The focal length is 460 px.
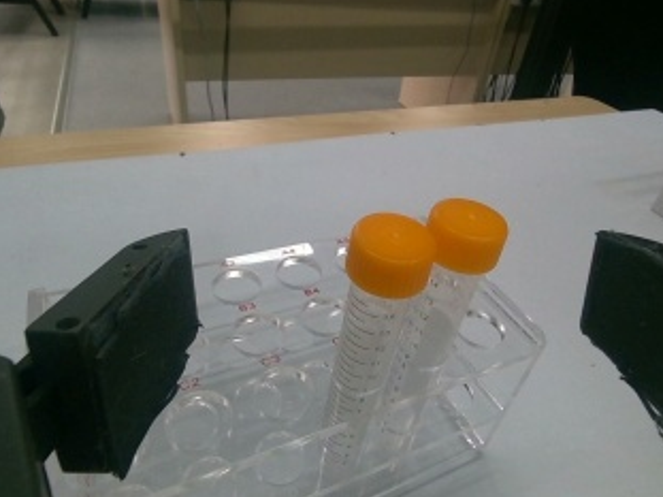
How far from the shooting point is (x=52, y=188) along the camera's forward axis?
32.4cm

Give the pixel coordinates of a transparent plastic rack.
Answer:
(252, 414)

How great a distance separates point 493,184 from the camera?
1.288ft

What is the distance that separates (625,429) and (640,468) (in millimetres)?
19

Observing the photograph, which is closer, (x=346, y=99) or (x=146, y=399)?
(x=146, y=399)

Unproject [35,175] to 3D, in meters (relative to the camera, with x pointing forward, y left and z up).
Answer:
(0.334, 0.212, 0.052)

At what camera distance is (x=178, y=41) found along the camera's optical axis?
1.398 metres

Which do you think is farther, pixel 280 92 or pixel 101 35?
pixel 101 35

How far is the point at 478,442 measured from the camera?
201 mm

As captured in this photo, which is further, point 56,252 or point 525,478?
point 56,252

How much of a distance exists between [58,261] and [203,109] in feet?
4.755

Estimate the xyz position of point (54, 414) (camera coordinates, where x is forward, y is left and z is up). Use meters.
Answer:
(0.064, 0.038, -0.023)

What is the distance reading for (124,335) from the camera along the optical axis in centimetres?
6.8

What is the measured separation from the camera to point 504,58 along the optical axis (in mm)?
1753

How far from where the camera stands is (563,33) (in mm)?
1370

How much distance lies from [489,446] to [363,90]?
8.092 ft

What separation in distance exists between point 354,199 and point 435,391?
22.1cm

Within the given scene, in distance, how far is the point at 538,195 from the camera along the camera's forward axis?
0.385m
